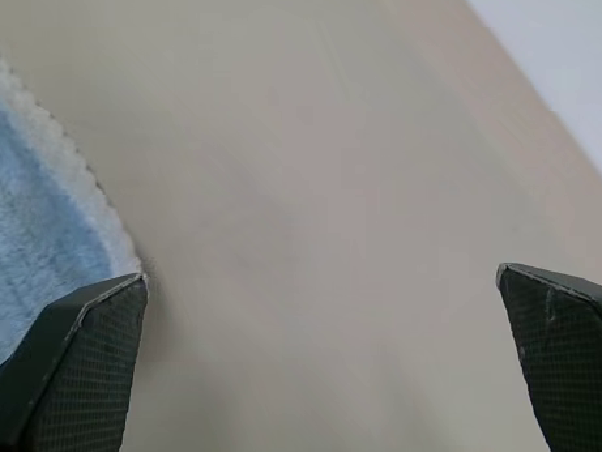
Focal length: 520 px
Question: From where this photo was taken, how far away is point (581, 380)? Answer in cm. Roughly is fine.
Answer: 8

Question: More than 12 centimeters between the camera and point (562, 324)? Answer yes or no.
Answer: no

Question: Depth reading at point (84, 409)? Answer in cm. Roughly is fine.
Answer: 7

Question: Looking at this photo, what's the depth of point (577, 388)? Answer in cm. Roughly is fine.
Answer: 8

Question: Please verify whether the lens is less than 22 centimeters from point (132, 358). Answer yes or no.
Answer: yes

